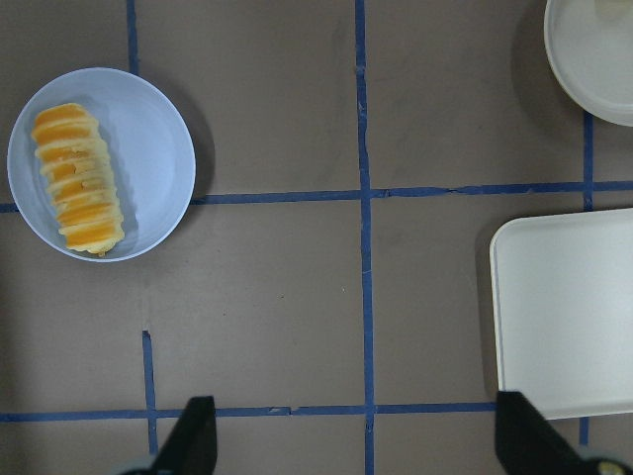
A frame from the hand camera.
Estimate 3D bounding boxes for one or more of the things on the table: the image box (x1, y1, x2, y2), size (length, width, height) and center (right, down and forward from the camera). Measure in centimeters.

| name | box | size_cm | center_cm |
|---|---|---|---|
| white round bowl | [7, 68, 195, 262] | [19.5, 19.4, 2.3] | [-22.4, -7.5, 49.0] |

